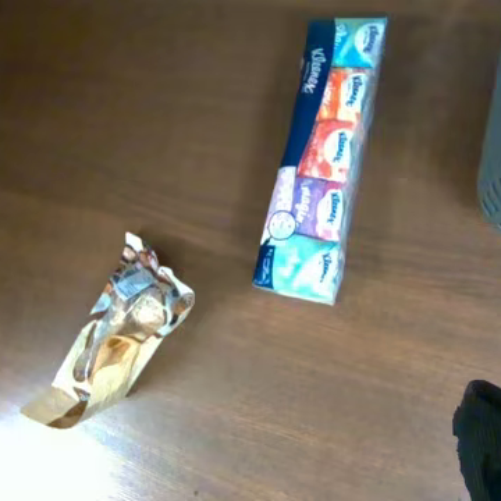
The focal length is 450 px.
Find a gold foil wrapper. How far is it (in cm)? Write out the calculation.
Location: (144, 305)
Edge pixels: (65, 427), (161, 267)
Size in the image = sqrt((161 - 65)^2 + (427 - 267)^2) = 187 px
Real size ≈ 17.7 cm
Depth = focal length * real size / size in the image = 450 * 17.7 / 187 = 42.6 cm
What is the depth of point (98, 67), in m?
0.558
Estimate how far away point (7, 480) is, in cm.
49.8
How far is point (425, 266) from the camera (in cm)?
42.4
